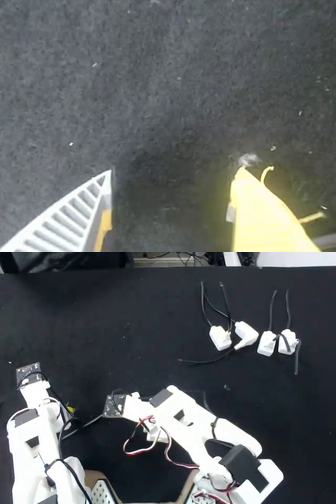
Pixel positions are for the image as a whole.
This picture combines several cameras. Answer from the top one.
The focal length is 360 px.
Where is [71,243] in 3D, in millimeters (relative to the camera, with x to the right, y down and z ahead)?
(-24, 30, 91)

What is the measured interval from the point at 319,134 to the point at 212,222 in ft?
0.173

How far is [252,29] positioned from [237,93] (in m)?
0.024

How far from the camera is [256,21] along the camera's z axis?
0.134 meters

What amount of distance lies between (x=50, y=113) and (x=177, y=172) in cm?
5.4

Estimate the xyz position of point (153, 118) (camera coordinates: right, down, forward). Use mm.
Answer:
(-5, -3, 138)

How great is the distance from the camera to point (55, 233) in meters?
0.093

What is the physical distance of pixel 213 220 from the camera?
143 mm

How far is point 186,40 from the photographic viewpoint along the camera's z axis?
135 mm

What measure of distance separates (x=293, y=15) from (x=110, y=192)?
0.090 meters

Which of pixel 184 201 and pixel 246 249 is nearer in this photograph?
pixel 246 249

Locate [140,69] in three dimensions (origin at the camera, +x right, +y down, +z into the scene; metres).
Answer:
(-0.010, -0.021, 0.136)

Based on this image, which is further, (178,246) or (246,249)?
(178,246)

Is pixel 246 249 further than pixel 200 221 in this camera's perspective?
No

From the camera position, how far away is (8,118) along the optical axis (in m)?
0.138

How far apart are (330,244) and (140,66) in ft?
0.330

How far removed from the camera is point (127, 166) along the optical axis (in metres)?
0.140

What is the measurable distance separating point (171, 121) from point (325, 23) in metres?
0.066

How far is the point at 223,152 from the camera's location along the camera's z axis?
0.140m

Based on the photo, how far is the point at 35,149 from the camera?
0.139 meters

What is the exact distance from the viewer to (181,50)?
135mm
